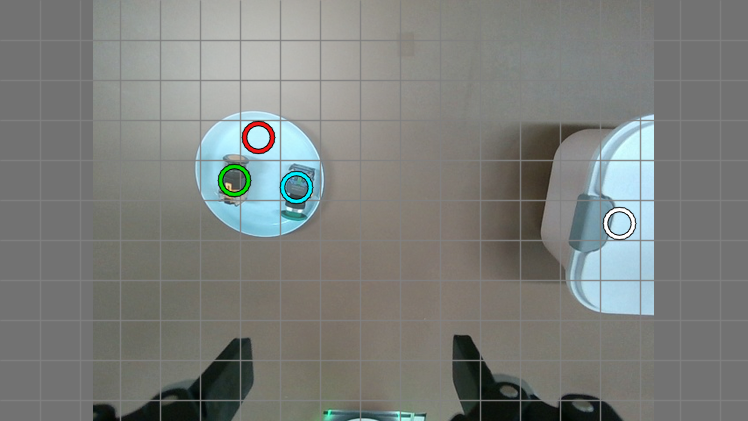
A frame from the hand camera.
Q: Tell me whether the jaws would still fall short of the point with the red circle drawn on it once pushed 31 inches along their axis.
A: No.
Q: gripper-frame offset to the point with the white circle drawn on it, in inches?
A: right 11.0, up 1.3, forward 8.4
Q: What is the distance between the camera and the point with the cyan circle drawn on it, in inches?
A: 19.1
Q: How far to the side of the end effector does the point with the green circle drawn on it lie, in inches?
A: left 7.4
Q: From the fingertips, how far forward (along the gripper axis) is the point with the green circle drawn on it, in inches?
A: 12.4
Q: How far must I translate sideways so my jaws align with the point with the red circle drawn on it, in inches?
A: left 6.4
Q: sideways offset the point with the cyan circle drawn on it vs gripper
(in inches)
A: left 4.1
